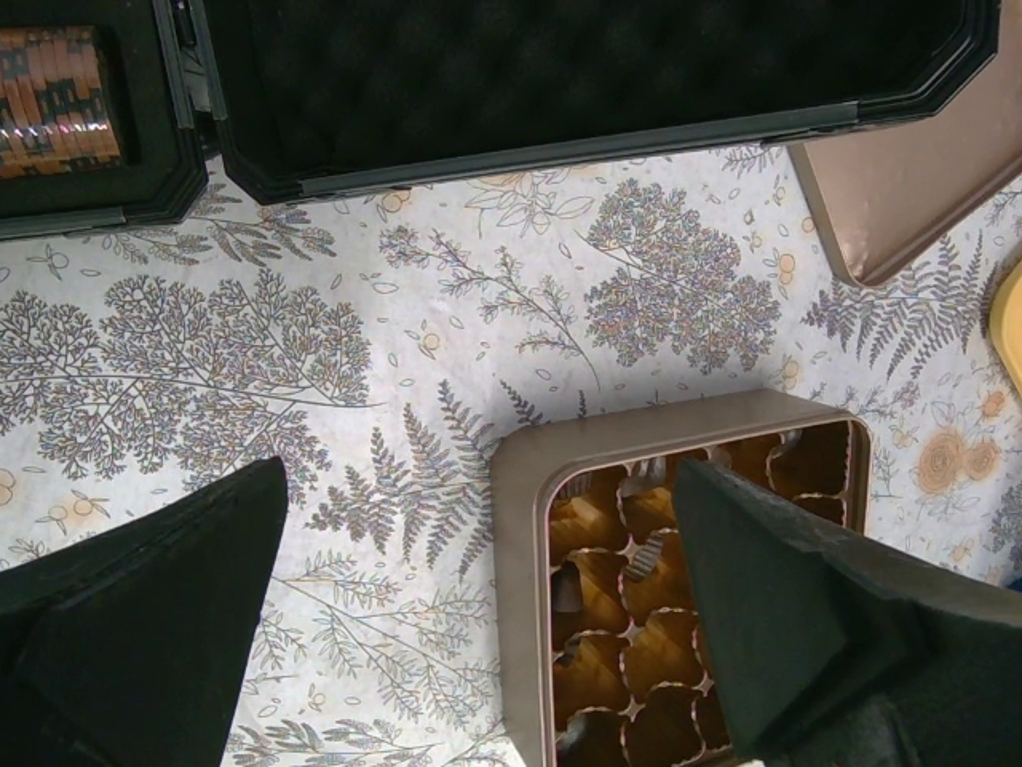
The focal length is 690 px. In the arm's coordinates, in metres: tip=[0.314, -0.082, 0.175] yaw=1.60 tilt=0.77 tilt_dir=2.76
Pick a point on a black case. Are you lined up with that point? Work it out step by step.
Black case: at (355, 96)
Spot straight below the gripper: (350, 370)
Gap right in the image ≈ -0.007 m
Gap up in the image ≈ 0.098 m
Image right, in the arm's axes = (cos(yaw), sin(yaw)) = (cos(1.60), sin(1.60)) = (-0.029, 1.000)
Image up, in the arm's axes = (-sin(yaw), cos(yaw)) = (-1.000, -0.029)
Move = gap right · image right + gap up · image up = -0.007 · (-0.029, 1.000) + 0.098 · (-1.000, -0.029) = (-0.098, -0.010) m
Target = tip + move = (0.314, -0.082) + (-0.098, -0.010) = (0.216, -0.092) m
Length of the move = √((-0.098)² + (-0.010)²) = 0.099 m
Lined up (within 0.02 m)? 0.099 ≥ 0.02, so no
